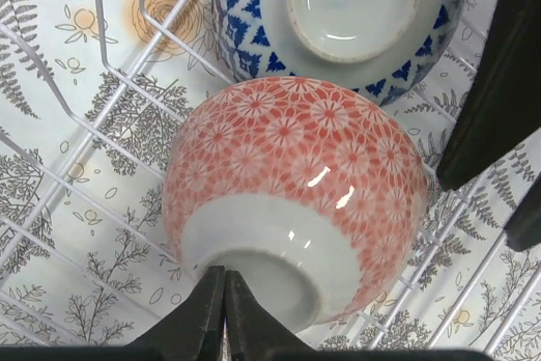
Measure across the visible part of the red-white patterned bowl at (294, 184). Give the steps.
True size ≈ 10.0 cm
Edge pixels: (179, 130), (406, 258)
Apparent size = √((406 − 179)² + (258 − 130)²) = 261 px
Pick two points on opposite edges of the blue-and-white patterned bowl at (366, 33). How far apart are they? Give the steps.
True size ≈ 9.6 cm
Edge pixels: (218, 40), (449, 40)
Apparent size = 449 − 218 = 231 px
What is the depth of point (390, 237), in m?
0.140
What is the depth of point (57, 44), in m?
0.216
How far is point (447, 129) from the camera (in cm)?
25.0
